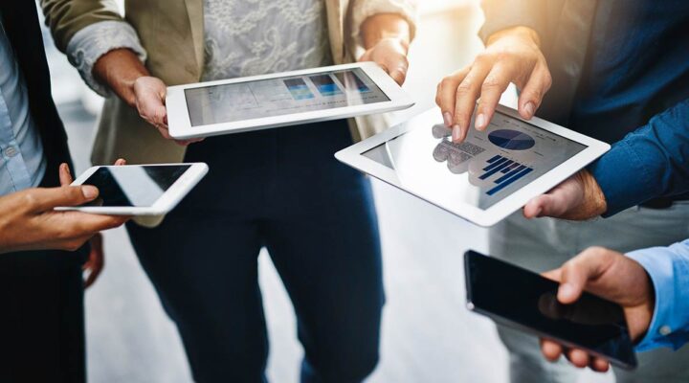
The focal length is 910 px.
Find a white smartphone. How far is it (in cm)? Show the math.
Position in the image: (138, 188)
Edge pixels: (55, 209), (205, 174)
Size in pixels = √((205 - 55)² + (209 - 174)²) = 154 px
Physical size ≈ 14.7 cm
Depth = focal length × physical size / size in pixels = 910 × 14.7 / 154 = 86.9 cm
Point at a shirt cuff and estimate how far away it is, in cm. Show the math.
Position in the image: (100, 47)
Edge pixels: (75, 66), (131, 27)
Size in pixels = √((131 - 75)² + (66 - 27)²) = 68 px
Physical size ≈ 7.4 cm
Depth = focal length × physical size / size in pixels = 910 × 7.4 / 68 = 99.0 cm
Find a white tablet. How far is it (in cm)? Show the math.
Position in the image: (475, 163)
Edge pixels: (339, 159), (609, 147)
Size in pixels = √((609 - 339)² + (159 - 147)²) = 270 px
Physical size ≈ 26.5 cm
Depth = focal length × physical size / size in pixels = 910 × 26.5 / 270 = 89.3 cm
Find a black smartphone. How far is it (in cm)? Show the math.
Position in the image: (544, 308)
Edge pixels: (464, 270), (633, 347)
Size in pixels = √((633 - 464)² + (347 - 270)²) = 186 px
Physical size ≈ 15.5 cm
Depth = focal length × physical size / size in pixels = 910 × 15.5 / 186 = 75.8 cm
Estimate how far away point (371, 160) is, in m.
0.897
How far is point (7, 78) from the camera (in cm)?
90.9
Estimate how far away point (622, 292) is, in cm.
77.9
